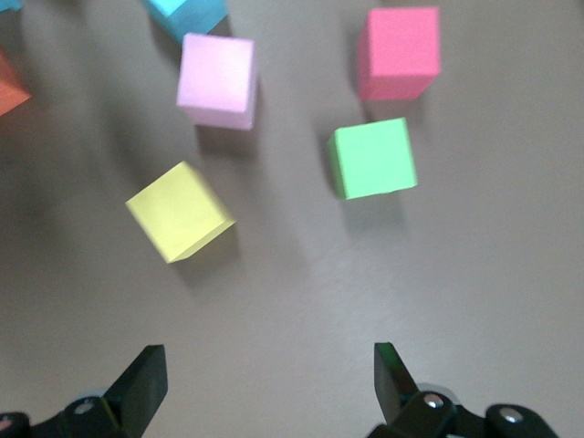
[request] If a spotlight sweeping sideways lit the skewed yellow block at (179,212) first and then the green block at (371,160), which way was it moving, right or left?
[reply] Right.
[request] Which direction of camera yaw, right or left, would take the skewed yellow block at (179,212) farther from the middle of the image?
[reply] Right.
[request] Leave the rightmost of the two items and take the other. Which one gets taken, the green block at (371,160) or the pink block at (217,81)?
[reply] The pink block.
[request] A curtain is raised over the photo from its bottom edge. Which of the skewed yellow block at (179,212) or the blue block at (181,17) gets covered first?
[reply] The skewed yellow block.
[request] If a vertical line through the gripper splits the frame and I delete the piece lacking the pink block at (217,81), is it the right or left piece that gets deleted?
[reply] Right.
